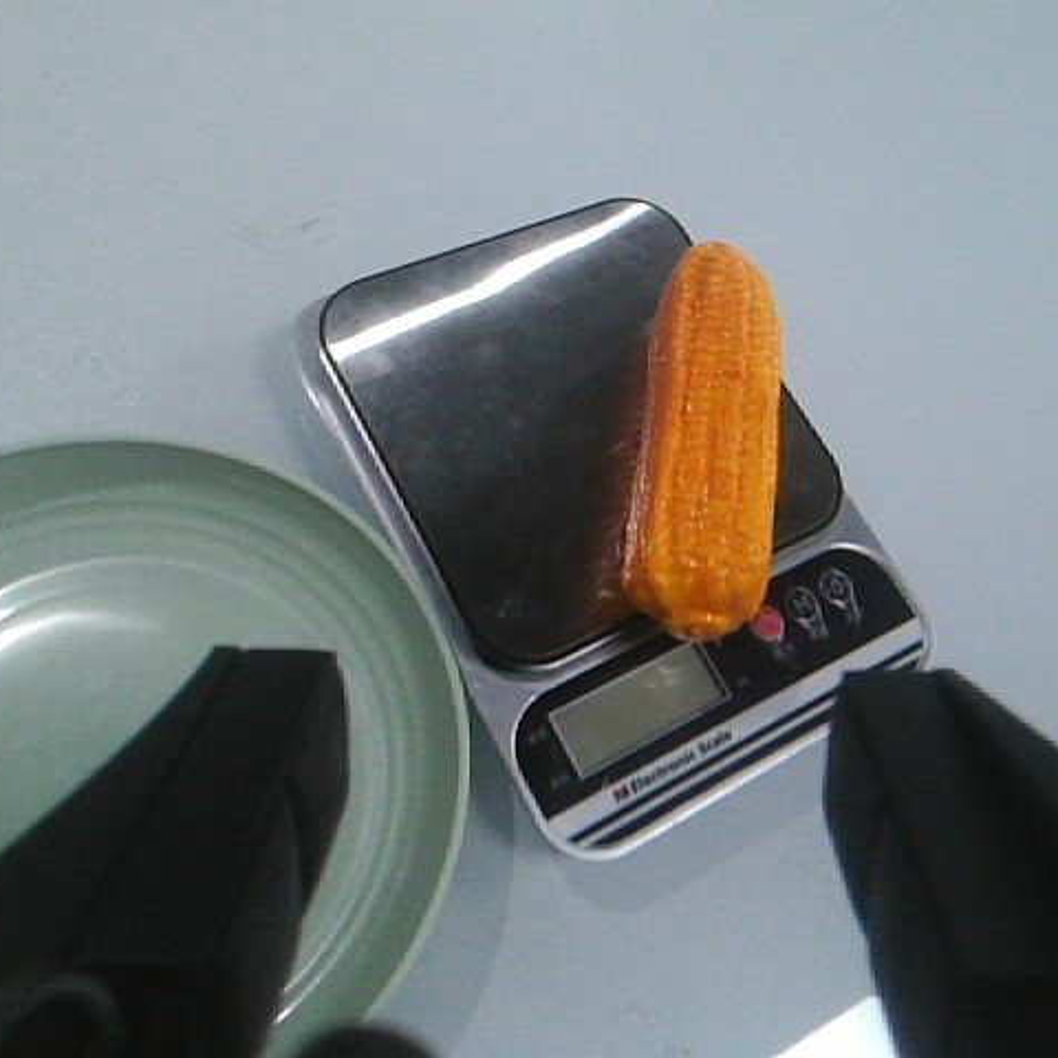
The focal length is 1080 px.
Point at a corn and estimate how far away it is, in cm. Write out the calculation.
Location: (697, 563)
Edge pixels: (643, 433), (776, 450)
Span in the image = sqrt((776 - 643)^2 + (450 - 433)^2) = 134 px
Actual span: about 3.9 cm
Distance = focal length * actual span / span in the image = 1080 * 3.9 / 134 = 31.4 cm
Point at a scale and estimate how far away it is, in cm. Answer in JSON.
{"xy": [477, 373], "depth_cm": 34.7}
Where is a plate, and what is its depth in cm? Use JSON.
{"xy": [69, 574], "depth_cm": 32.3}
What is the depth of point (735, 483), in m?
0.30
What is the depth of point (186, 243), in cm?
39.1
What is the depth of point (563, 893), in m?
0.32
